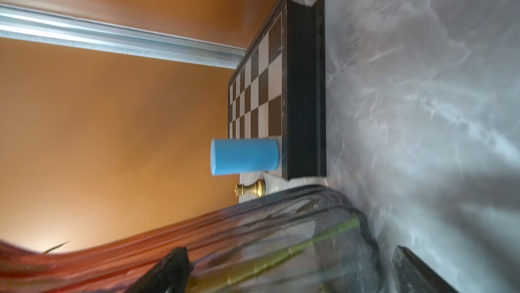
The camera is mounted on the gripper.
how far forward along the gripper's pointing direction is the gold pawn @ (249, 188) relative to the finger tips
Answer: For the fingertips to be even with the gold pawn @ (249, 188), the arm must advance 8.4in.
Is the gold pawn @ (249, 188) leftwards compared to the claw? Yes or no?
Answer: Yes
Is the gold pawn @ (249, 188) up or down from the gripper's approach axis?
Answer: For pointing at the gold pawn @ (249, 188), the required vertical shift in the end effector's frame is down.
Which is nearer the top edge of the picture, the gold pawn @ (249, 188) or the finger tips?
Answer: The gold pawn @ (249, 188) is nearer the top of the picture than the finger tips.
